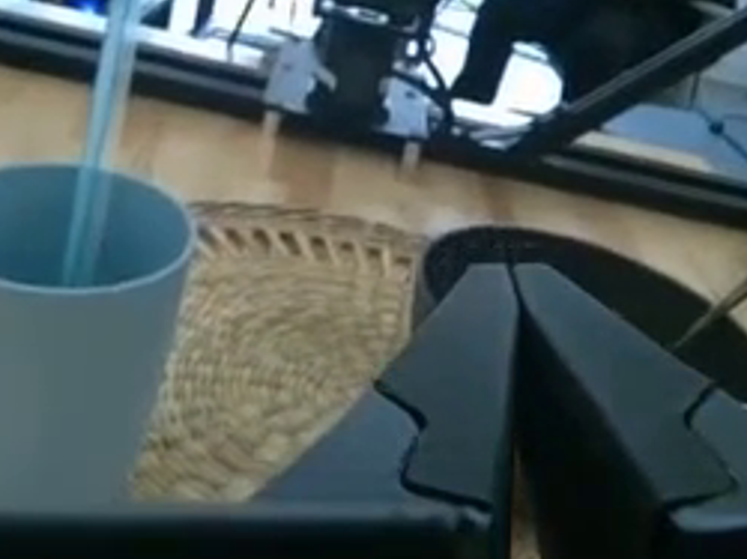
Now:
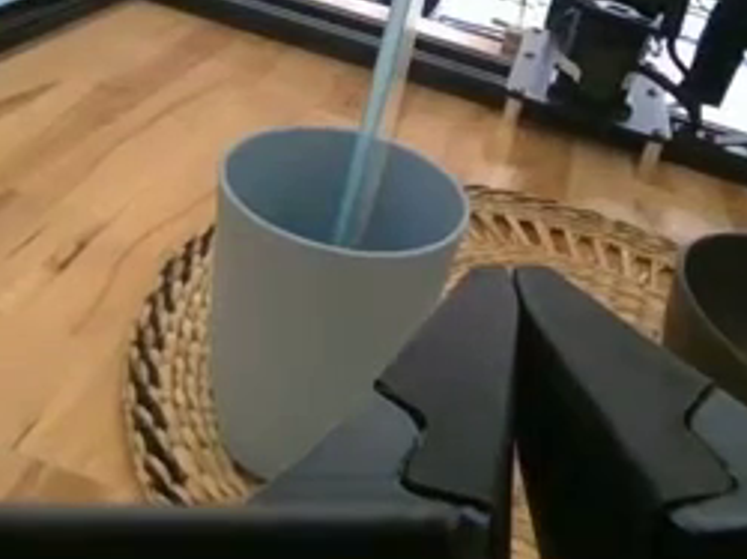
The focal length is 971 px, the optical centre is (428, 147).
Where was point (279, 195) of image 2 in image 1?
out of view
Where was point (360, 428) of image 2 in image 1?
on the gripper
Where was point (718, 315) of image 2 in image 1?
hidden
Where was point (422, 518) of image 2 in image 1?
on the gripper
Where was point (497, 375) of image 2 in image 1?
on the gripper
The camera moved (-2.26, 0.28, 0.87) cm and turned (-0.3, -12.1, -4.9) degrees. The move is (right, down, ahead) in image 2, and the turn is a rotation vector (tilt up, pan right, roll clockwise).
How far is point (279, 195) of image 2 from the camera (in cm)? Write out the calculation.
Same point in image 1: out of view, so can't triangulate
Depth ≈ 32.5 cm
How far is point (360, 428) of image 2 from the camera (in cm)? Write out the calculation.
Same point in image 1: it moves with the camera, so can't triangulate
Depth ≈ 6.8 cm
